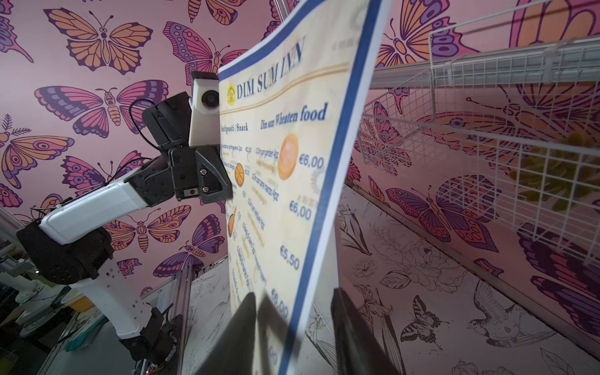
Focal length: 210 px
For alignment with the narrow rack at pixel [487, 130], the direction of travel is right.
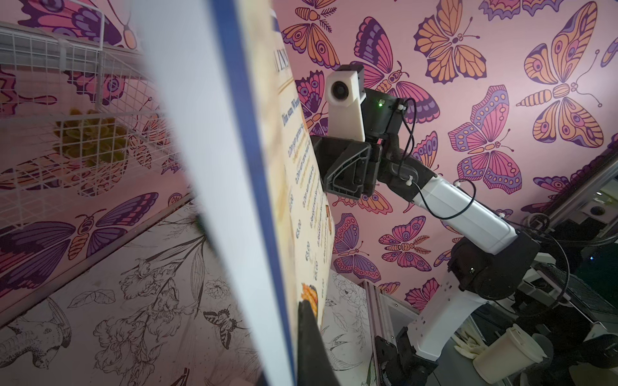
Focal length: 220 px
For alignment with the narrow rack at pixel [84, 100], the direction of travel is left.
